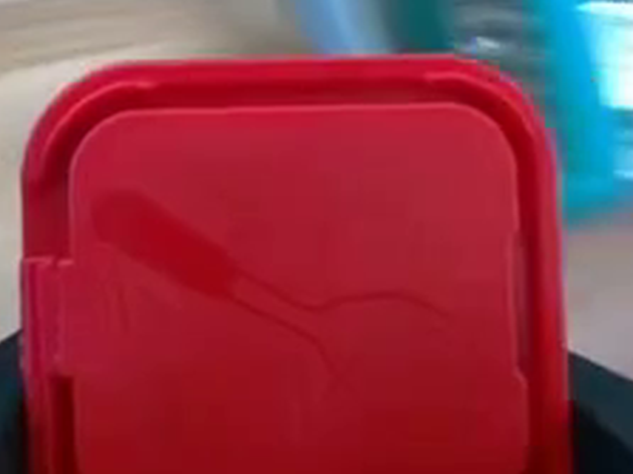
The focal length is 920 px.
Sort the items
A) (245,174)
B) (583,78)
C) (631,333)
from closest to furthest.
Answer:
1. (245,174)
2. (583,78)
3. (631,333)

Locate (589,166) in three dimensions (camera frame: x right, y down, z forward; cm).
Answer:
(7.1, -1.9, 25.5)

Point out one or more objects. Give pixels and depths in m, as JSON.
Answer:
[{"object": "flat red plastic-lidded container", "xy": [290, 356], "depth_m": 0.075}]

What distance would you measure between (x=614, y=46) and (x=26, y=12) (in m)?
0.173

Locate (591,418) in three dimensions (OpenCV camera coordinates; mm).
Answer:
(23, 15, 84)

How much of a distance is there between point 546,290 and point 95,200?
0.038m

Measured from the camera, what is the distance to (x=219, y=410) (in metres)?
0.074

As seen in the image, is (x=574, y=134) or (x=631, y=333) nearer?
(x=574, y=134)

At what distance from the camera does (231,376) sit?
0.074 meters

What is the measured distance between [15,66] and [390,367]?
0.232 metres

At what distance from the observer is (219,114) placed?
0.075 metres

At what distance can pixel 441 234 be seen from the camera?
0.077 m

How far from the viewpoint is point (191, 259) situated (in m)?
0.074

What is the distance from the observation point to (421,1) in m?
0.269

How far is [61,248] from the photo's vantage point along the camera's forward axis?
0.075m

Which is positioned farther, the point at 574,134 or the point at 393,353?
the point at 574,134

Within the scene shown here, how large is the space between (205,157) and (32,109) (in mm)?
219

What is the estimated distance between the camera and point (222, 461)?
74 mm
